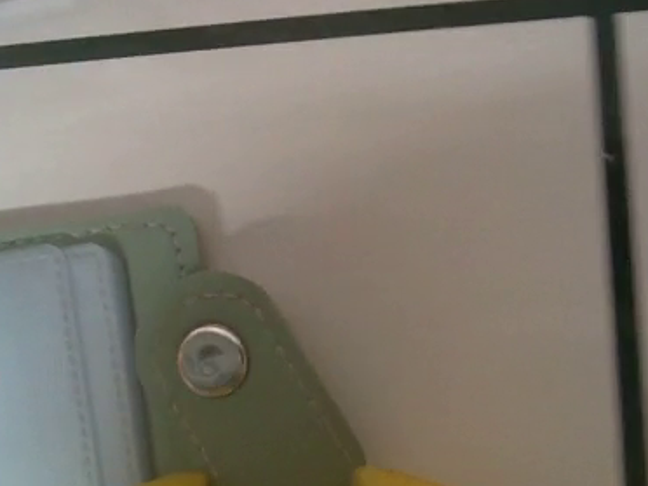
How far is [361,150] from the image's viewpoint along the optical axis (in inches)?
4.14

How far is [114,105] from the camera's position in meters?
0.11

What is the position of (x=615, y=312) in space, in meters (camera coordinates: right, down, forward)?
(0.042, 0.010, 0.102)

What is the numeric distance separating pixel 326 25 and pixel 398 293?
0.139 ft

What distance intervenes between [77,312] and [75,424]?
17 mm

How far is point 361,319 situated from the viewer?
104 mm

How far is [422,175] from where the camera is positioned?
0.343 ft

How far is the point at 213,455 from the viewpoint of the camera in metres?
0.10

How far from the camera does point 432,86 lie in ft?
0.34

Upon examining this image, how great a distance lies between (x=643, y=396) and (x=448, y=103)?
51mm

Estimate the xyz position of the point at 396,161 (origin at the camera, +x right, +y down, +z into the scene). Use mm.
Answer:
(11, -12, 105)

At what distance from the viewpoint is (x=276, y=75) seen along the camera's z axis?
0.11m

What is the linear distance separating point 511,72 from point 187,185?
5.2 cm

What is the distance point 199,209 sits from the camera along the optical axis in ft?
0.35

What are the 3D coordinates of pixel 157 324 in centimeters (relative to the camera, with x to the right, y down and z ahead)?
(-2.4, 1.2, 9.9)

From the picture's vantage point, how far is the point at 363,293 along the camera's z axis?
10.4 centimetres

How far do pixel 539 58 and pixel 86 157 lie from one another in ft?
0.23
